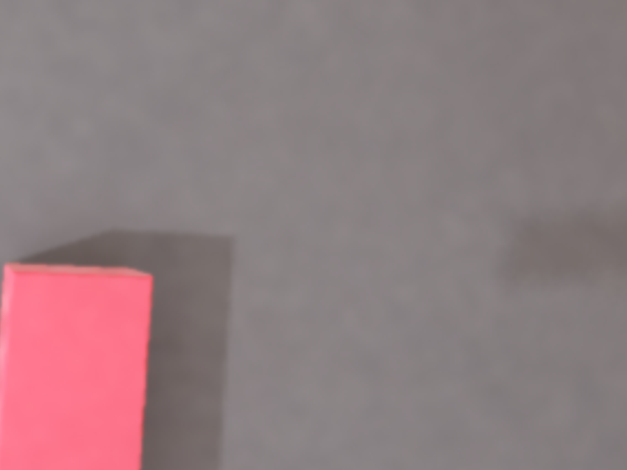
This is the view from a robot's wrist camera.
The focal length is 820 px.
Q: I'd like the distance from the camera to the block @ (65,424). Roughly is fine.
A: The estimated depth of the block @ (65,424) from the camera is 21 cm.
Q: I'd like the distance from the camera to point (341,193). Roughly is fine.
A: The estimated depth of point (341,193) from the camera is 28 cm.
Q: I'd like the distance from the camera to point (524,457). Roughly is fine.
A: The estimated depth of point (524,457) from the camera is 31 cm.
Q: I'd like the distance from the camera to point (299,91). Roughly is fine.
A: The estimated depth of point (299,91) from the camera is 27 cm.
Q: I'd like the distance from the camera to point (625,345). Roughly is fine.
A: The estimated depth of point (625,345) from the camera is 33 cm.
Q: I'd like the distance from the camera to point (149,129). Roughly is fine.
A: The estimated depth of point (149,129) from the camera is 25 cm.
